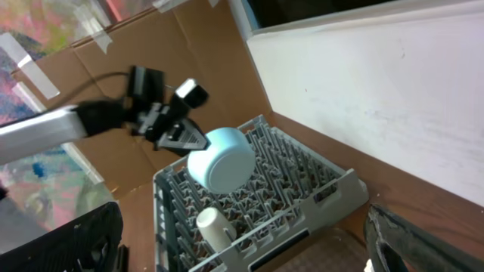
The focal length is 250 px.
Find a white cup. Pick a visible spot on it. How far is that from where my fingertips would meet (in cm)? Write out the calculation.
Where the fingertips would meet: pixel (239, 225), depth: about 9.5 cm
White cup: pixel (212, 222), depth: about 54.4 cm
Ahead = object depth - fingertip depth = 54.4 - 9.5 = 44.9 cm
Right of the fingertips: about -5.9 cm
Down from the fingertips: about 15.9 cm
Distance = sqrt(ahead^2 + right^2 + down^2) = sqrt(44.9^2 + (-5.9)^2 + 15.9^2) = 48.0 cm
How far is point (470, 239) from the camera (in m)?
0.416
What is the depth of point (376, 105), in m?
0.565
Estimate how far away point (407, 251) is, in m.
0.068
